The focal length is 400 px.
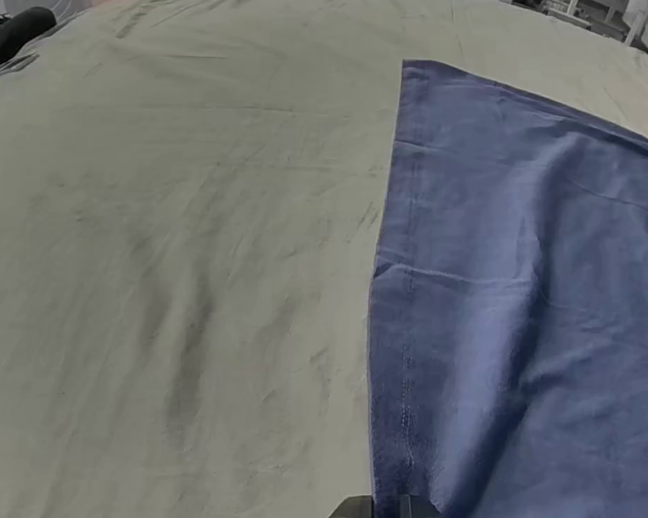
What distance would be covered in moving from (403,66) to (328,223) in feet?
0.873

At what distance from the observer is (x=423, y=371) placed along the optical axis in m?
0.174

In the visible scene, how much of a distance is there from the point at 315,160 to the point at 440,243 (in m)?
0.112

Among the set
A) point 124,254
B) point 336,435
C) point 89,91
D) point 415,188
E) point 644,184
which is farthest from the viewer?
point 89,91

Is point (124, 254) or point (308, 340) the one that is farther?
point (124, 254)

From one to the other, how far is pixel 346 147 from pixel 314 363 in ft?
0.581

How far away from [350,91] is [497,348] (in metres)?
0.278

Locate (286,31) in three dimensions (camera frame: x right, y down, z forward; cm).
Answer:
(-5.9, -31.1, 49.3)

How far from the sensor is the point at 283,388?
0.173 m

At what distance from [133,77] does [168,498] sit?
444mm

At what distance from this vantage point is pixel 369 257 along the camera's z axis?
222 millimetres

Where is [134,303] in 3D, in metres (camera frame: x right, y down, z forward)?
(-0.105, 0.021, 0.205)

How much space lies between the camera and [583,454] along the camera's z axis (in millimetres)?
143

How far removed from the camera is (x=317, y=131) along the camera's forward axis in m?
0.310

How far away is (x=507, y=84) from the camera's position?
1.322 feet

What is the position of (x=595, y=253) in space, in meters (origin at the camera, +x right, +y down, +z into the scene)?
(0.184, -0.010, 0.231)

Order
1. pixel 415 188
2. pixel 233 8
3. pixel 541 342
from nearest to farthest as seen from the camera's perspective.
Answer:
pixel 541 342 → pixel 415 188 → pixel 233 8

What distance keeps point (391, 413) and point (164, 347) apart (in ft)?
0.377

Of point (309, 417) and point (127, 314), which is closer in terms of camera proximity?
point (309, 417)

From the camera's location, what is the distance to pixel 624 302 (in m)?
0.203

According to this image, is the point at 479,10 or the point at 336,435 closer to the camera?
the point at 336,435

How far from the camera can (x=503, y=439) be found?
149 mm

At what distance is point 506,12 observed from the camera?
0.694 m
